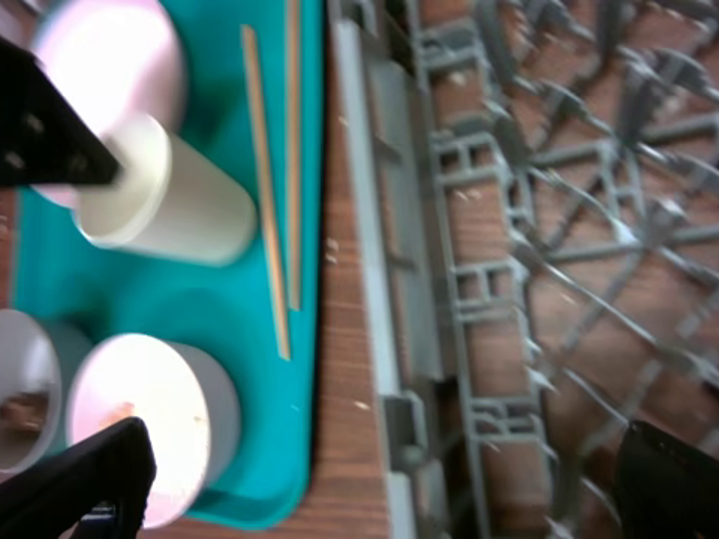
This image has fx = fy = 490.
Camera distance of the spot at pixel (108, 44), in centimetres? 42.3
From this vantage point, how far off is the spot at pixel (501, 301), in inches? 10.3
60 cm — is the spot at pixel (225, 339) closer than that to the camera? Yes
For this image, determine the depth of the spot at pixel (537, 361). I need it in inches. 9.7
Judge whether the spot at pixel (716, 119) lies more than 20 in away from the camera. No
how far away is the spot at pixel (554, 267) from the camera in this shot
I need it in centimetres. 25.1
